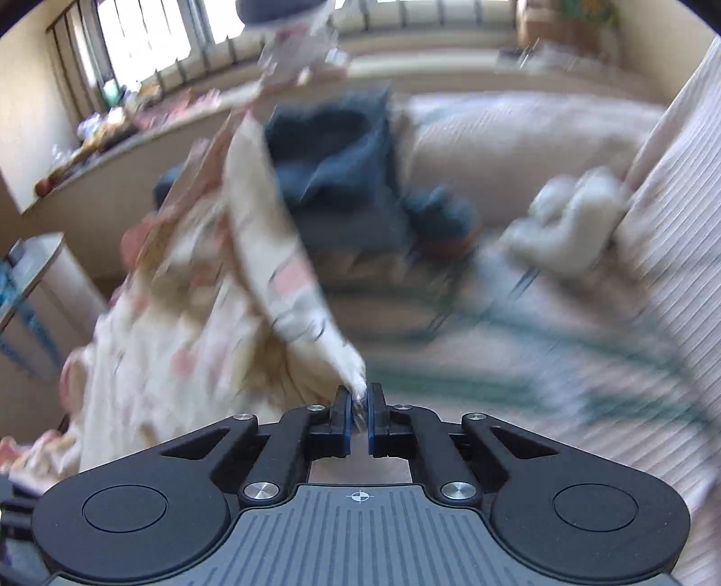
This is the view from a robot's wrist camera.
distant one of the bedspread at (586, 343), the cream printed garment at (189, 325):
The cream printed garment.
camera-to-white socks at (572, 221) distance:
209 millimeters.
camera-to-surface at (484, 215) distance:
321 millimeters.
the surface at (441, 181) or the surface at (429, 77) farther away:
The surface at (429, 77).
